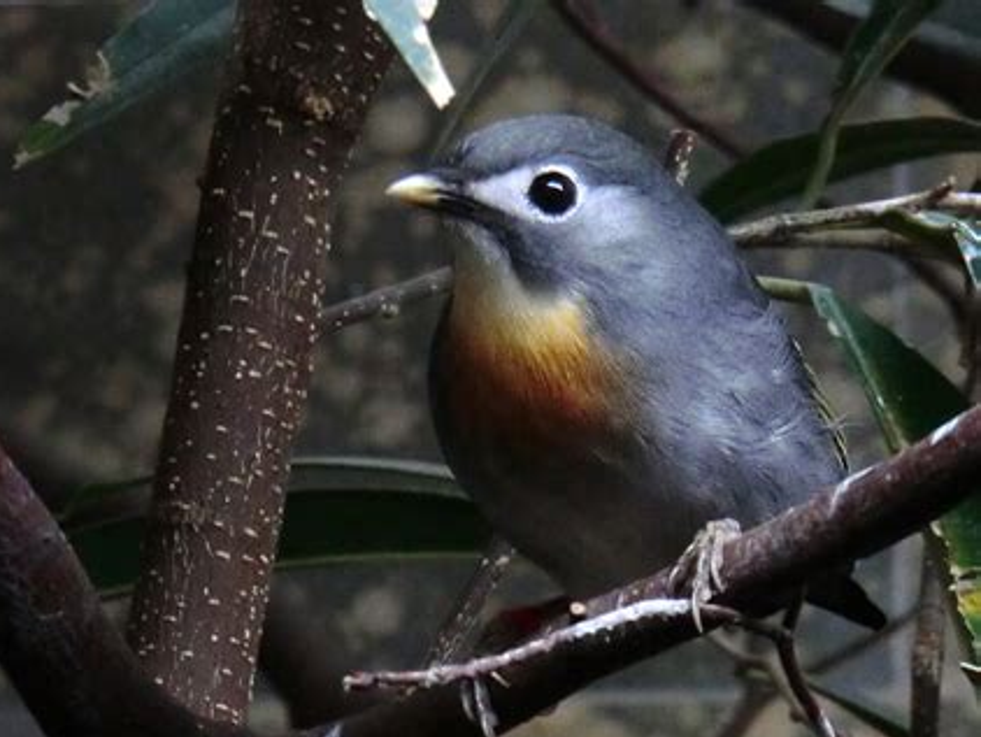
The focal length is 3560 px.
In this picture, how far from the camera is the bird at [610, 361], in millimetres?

It's roughly 615 millimetres from the lens.

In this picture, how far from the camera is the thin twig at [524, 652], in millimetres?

It's roughly 484 millimetres from the lens.

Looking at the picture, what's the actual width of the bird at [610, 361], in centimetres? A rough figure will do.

Close to 6 centimetres.

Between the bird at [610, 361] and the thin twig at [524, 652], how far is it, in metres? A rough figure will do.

My estimate is 0.14 metres.

